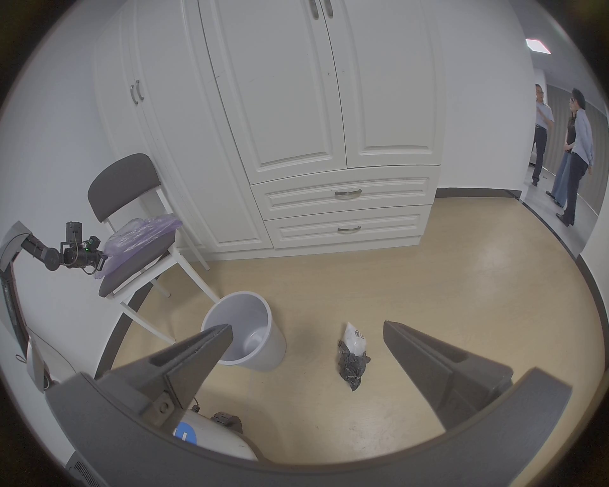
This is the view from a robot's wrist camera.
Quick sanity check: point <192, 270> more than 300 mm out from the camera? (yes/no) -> yes
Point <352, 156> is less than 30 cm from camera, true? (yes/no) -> no
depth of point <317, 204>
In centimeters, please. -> About 69.0 cm from the camera.
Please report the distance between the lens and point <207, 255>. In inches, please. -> It's 39.2 in away.
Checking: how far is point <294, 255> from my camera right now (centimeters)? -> The depth is 92.4 cm.
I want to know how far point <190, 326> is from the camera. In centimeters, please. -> Depth: 67.2 cm.
